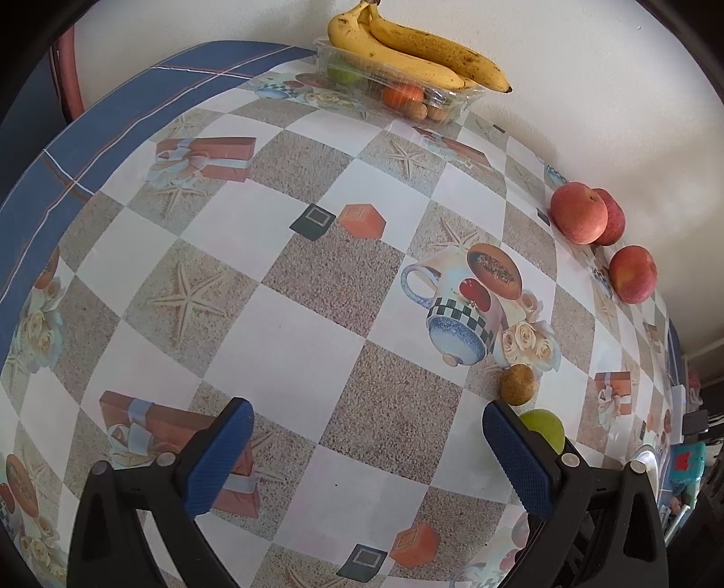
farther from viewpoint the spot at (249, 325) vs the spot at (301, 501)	The spot at (249, 325)
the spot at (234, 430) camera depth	3 inches
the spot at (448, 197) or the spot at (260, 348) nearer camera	The spot at (260, 348)
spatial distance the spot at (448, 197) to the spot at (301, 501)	9 inches
